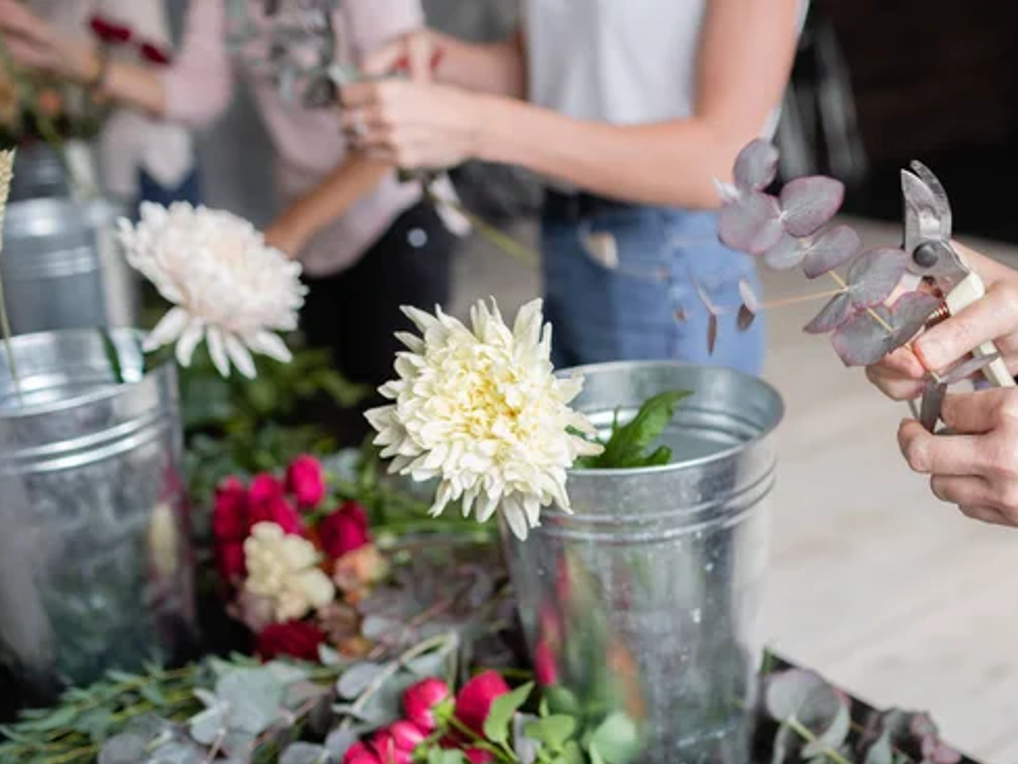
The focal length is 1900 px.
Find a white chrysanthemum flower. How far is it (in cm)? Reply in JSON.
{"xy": [484, 415], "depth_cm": 91.0}
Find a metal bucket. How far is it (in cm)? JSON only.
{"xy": [658, 583], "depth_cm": 99.0}
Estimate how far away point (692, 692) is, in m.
1.028
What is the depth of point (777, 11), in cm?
134.0
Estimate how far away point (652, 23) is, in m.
1.448
